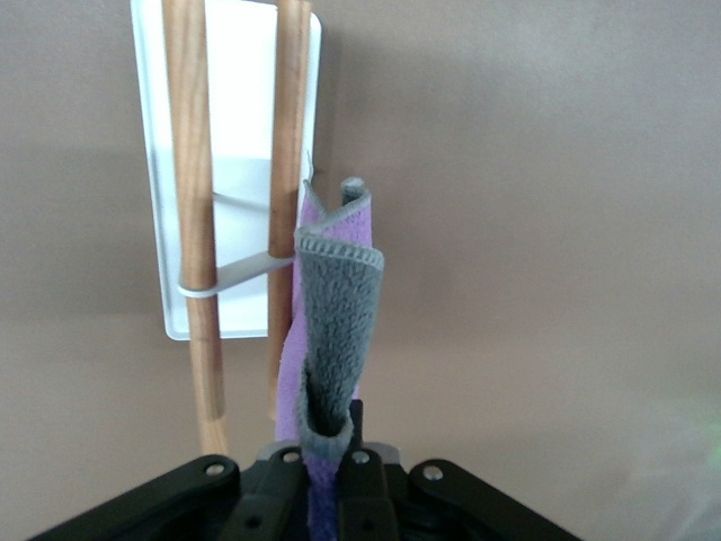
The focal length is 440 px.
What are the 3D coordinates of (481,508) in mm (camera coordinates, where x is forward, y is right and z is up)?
(98, 26, -53)

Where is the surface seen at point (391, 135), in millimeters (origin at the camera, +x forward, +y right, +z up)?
(319, 20, 102)

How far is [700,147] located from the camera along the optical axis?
39.5 centimetres

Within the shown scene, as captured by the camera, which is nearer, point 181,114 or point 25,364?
point 181,114

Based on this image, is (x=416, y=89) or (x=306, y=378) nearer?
(x=306, y=378)

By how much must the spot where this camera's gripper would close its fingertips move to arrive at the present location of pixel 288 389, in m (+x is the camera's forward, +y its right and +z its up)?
(0.030, -0.023, 0.011)

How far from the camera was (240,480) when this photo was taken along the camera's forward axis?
116mm

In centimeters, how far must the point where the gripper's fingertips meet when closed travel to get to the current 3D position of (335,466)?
5.0

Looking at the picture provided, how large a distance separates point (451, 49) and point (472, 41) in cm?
1.6

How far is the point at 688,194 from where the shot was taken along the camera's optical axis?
419 mm

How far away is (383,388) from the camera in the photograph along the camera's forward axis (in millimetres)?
445

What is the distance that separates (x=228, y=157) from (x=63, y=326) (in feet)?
0.598

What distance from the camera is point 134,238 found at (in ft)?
1.011

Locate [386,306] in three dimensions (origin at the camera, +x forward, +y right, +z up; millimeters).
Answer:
(395, 21, -28)

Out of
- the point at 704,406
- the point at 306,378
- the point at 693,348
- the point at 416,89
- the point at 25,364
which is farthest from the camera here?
the point at 704,406

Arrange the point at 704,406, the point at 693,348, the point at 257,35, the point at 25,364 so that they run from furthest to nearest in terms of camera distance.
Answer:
the point at 704,406 > the point at 693,348 > the point at 25,364 > the point at 257,35

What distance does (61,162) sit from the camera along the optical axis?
27.4 centimetres

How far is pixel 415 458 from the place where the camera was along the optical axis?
0.515m

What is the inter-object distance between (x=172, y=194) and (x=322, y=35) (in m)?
0.144

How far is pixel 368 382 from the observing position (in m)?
0.435

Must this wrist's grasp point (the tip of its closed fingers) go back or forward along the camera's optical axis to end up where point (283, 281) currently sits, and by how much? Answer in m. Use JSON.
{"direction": "forward", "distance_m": 0.075}

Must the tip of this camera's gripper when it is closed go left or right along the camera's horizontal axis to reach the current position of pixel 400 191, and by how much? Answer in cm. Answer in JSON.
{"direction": "right", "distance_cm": 3.9}

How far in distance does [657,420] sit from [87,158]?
73.5 cm

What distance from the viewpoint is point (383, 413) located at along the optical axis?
46.3cm

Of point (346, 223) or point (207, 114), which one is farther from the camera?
point (207, 114)

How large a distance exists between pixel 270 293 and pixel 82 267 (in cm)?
16.2

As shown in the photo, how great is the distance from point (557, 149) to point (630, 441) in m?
0.483
